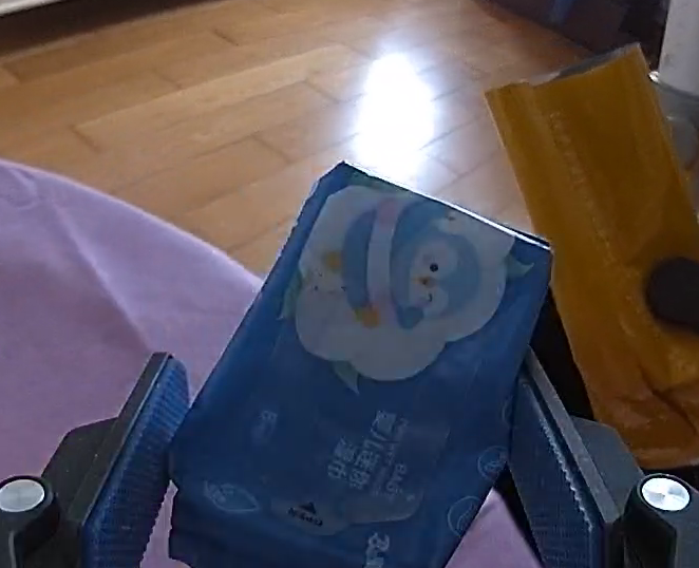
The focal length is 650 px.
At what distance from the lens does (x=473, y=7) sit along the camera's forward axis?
244.6 cm

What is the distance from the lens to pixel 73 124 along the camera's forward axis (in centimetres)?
129.2

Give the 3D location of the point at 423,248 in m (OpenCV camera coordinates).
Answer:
(0.014, -0.006, 0.118)

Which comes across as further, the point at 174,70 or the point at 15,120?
the point at 174,70

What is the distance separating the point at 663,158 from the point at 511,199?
51.89 inches

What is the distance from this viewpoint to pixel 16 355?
218 mm

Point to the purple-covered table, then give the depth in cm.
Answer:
(34,247), 25.2 cm

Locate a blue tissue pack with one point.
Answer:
(372, 384)

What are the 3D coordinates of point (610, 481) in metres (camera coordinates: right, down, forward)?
(0.037, 0.029, 0.086)

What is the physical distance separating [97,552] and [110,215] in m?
0.225

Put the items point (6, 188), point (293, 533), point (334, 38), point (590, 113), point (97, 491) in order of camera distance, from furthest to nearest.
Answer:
point (334, 38) → point (6, 188) → point (590, 113) → point (293, 533) → point (97, 491)

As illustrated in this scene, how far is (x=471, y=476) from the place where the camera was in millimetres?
109

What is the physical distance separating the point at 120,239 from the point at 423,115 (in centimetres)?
146.2

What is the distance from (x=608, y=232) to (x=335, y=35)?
1.912 m

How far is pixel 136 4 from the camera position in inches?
71.22

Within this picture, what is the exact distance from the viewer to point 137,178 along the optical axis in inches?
47.27

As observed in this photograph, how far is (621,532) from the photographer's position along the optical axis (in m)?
0.077

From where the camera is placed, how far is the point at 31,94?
134.7 cm

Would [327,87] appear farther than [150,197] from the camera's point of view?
Yes
